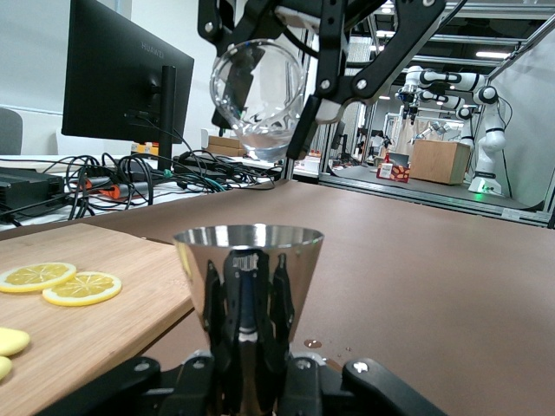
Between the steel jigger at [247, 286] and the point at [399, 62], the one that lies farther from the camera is the point at [399, 62].
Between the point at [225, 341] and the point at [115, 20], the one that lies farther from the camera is the point at [115, 20].
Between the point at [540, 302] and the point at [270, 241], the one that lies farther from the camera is the point at [540, 302].
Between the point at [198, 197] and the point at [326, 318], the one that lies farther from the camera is the point at [198, 197].
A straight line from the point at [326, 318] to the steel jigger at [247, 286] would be 26 centimeters long.
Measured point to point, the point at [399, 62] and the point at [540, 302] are 43 centimeters apart.
